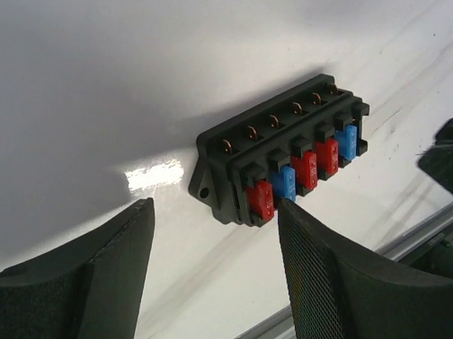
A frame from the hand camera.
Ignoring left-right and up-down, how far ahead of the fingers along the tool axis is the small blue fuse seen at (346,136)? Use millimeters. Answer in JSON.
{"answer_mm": 44}
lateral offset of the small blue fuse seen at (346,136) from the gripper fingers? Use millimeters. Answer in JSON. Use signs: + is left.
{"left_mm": -74}
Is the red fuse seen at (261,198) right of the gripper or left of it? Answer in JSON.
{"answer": "right"}
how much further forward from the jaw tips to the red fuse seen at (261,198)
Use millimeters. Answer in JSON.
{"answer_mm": 5}
